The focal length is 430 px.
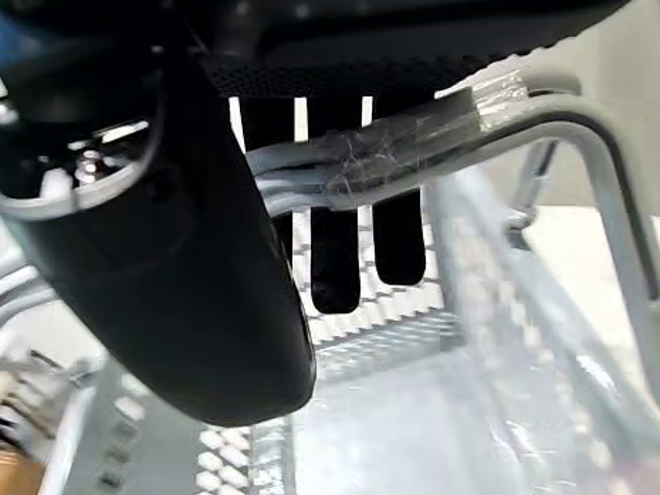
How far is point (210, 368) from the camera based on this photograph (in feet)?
0.210

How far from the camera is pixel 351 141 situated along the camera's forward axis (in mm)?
86

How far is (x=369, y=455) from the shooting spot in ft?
1.265

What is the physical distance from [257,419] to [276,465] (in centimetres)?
32.4

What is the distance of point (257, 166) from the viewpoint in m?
0.088

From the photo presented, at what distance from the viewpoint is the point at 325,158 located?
0.087 meters

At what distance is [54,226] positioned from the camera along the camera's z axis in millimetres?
45

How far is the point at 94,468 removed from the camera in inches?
9.37

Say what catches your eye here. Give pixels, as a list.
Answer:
- taped wire handle (474, 128)

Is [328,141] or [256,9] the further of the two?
[328,141]

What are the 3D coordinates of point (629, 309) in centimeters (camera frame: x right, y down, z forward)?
(8.5, 1.8, 13.0)

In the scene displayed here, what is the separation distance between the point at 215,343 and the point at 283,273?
1.4 cm

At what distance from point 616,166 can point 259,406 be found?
3.78 inches

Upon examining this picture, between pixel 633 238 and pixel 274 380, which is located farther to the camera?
pixel 633 238

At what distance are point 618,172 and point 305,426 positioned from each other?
370 millimetres

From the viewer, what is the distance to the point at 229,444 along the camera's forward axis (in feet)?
1.114

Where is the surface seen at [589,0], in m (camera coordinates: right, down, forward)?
(0.033, -0.031, 0.055)
